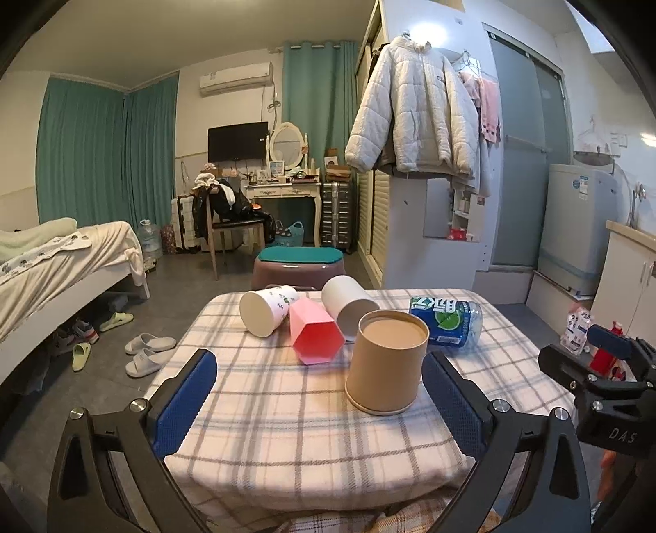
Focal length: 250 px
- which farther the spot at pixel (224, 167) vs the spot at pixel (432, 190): spot at pixel (224, 167)
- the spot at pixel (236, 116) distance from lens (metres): 2.4
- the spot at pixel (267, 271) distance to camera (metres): 0.9
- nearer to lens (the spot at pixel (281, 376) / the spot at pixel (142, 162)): spot at pixel (281, 376)
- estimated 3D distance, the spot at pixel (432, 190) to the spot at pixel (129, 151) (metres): 3.8
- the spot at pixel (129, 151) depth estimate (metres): 2.5
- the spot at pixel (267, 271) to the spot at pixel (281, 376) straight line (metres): 0.6
